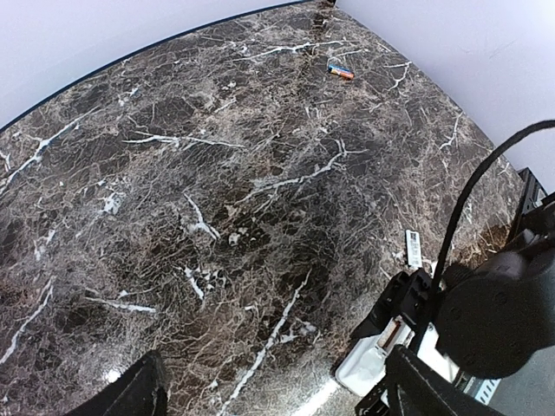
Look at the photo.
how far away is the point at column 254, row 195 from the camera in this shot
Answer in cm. 37.4 cm
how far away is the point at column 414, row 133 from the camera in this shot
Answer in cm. 49.3 cm
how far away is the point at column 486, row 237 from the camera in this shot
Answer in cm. 43.2 cm
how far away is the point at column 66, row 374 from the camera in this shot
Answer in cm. 23.9 cm
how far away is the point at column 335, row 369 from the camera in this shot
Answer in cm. 30.4 cm
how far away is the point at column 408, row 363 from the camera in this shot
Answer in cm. 7.5 cm
